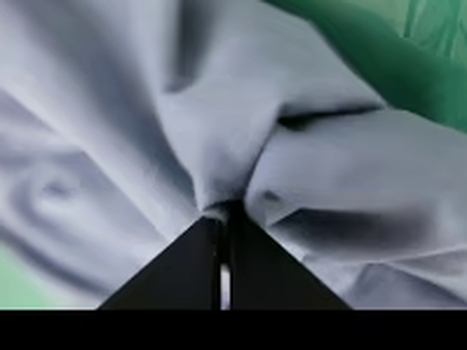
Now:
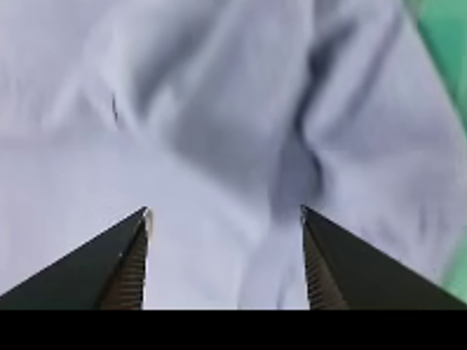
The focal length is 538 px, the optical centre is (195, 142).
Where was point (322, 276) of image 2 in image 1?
on the gripper
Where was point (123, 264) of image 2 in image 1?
on the gripper
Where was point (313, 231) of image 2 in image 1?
on the gripper
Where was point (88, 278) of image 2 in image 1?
on the gripper
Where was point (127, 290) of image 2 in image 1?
on the gripper
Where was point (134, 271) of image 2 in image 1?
on the gripper
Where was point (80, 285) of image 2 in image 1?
on the gripper
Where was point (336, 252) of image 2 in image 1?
on the gripper
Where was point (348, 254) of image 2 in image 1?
on the gripper
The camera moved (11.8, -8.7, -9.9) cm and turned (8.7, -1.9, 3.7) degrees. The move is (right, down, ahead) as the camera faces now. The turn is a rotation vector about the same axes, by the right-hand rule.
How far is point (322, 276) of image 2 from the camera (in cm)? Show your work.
Match in image 1: it moves with the camera, so can't triangulate
Depth ≈ 14.5 cm
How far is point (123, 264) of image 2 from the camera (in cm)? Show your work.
Match in image 1: it moves with the camera, so can't triangulate
Depth ≈ 13.2 cm
